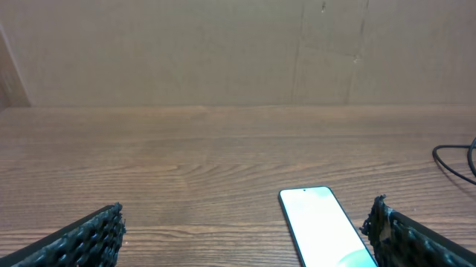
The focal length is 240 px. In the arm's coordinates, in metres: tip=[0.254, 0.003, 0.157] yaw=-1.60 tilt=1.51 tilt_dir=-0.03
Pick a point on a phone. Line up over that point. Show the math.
Phone: pixel (329, 245)
Spot straight below the gripper: below the picture
Offset right in the picture ≈ 0.104 m
Offset up in the picture ≈ 0.103 m
Picture right, in the arm's axes = (cos(yaw), sin(yaw)) = (cos(-1.60), sin(-1.60)) = (-0.029, -1.000)
Picture up, in the arm's axes = (-sin(yaw), cos(yaw)) = (1.000, -0.029)
Move = offset right * picture right + offset up * picture up = 0.104 * (-0.029, -1.000) + 0.103 * (1.000, -0.029) = (0.100, -0.107) m
New position = tip + move = (0.254, 0.003) + (0.100, -0.107) = (0.354, -0.104) m
Distance to move = sqrt(0.100^2 + (-0.107)^2) = 0.146 m
Already lined up (within 0.02 m)? 0.146 >= 0.02, so no
